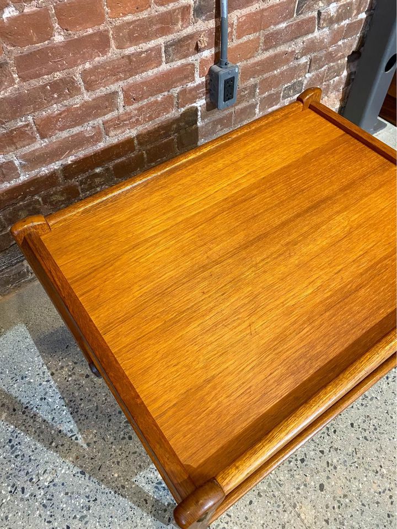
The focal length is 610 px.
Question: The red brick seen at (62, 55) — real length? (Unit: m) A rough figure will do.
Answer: 0.2

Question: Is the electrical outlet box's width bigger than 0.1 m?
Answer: no

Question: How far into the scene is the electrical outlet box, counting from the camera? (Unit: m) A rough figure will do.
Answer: 1.5

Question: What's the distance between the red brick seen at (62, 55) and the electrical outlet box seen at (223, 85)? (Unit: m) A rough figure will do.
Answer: 0.4

